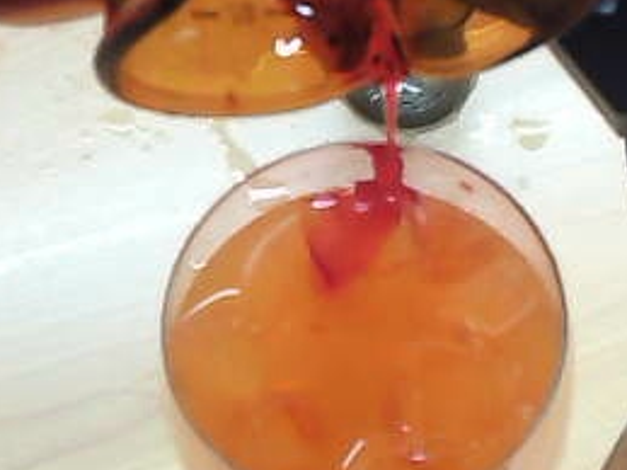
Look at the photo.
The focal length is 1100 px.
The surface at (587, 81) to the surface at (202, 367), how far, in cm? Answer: about 7.9 centimeters
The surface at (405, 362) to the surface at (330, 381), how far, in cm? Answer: about 1.3 centimeters
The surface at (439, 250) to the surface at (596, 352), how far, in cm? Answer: about 20.0 centimeters
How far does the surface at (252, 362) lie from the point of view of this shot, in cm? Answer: about 18.6 centimeters
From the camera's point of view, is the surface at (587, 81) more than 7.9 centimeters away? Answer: yes
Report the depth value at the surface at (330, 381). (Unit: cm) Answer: about 18.5 centimeters
